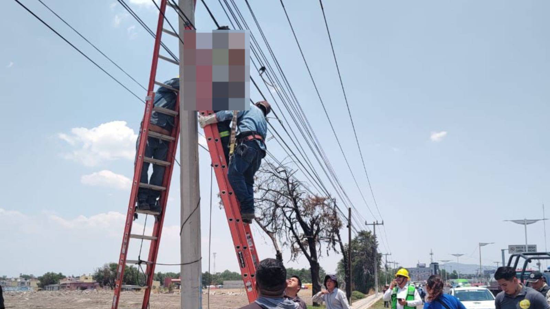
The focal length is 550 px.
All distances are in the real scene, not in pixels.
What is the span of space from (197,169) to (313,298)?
3.27m

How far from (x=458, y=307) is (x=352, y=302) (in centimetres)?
4479

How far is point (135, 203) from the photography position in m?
7.52

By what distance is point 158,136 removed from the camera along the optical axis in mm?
7938

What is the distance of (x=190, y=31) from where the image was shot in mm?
7473

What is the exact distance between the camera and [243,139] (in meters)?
7.29

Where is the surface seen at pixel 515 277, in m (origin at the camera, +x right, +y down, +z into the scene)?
(2.82, 1.44, 6.41)

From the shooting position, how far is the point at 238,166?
7.15m

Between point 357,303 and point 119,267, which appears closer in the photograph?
point 119,267

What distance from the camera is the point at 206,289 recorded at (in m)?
70.3

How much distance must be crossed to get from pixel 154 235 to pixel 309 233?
78.5 feet

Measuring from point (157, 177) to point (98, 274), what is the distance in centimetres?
5921

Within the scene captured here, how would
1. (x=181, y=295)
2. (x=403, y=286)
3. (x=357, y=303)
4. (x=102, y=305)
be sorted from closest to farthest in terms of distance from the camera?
(x=181, y=295), (x=403, y=286), (x=102, y=305), (x=357, y=303)

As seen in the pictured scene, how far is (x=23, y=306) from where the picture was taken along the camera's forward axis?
28.4 m

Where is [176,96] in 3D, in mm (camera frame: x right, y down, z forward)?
(-1488, -886, 8289)

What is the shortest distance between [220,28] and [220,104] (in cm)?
177

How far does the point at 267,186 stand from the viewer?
29656mm

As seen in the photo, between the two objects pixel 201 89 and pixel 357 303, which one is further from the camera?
pixel 357 303

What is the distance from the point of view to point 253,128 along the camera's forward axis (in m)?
7.38

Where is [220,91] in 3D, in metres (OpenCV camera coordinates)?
(-0.71, -0.82, 7.12)

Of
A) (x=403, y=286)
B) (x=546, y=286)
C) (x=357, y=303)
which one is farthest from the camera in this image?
(x=357, y=303)

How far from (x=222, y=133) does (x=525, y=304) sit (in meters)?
4.29
